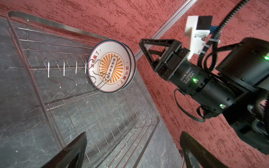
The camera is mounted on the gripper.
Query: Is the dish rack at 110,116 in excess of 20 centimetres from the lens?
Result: Yes
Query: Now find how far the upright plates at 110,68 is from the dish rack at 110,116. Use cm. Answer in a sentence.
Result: From the dish rack at 110,116 to the upright plates at 110,68 it is 17.1 centimetres.
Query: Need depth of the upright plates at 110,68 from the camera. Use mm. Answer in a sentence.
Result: The upright plates at 110,68 appears at a camera distance of 349 millimetres.
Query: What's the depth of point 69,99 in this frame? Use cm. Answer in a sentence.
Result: Looking through the camera, point 69,99 is about 29.1 centimetres away.
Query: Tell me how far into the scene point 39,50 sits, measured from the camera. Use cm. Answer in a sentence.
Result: Point 39,50 has a depth from the camera of 30.0 centimetres.
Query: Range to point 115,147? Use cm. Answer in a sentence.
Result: From where the picture was taken, point 115,147 is about 31.7 centimetres away.
